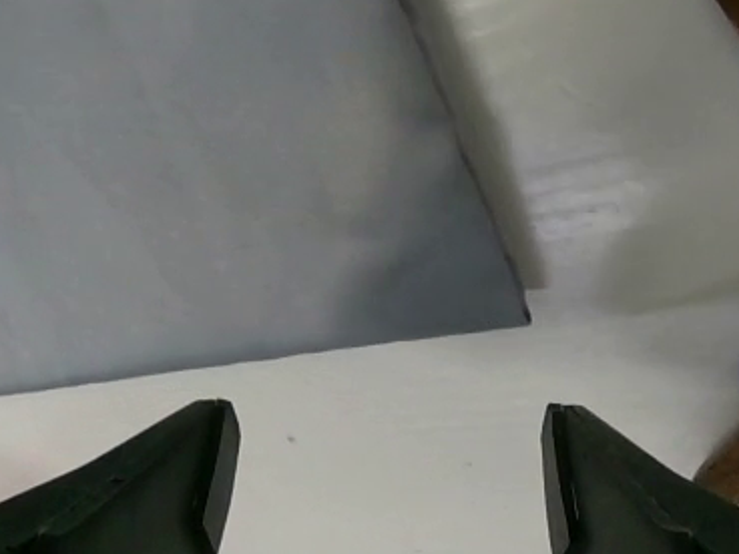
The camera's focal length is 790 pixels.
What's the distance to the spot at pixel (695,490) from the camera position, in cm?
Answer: 9.5
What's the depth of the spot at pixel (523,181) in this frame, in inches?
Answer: 5.8
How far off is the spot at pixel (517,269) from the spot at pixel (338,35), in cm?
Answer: 5.7
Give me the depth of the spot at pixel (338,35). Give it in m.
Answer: 0.146
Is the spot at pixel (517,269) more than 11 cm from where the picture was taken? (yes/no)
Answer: yes
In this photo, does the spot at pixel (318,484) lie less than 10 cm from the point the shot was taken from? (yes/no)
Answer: no
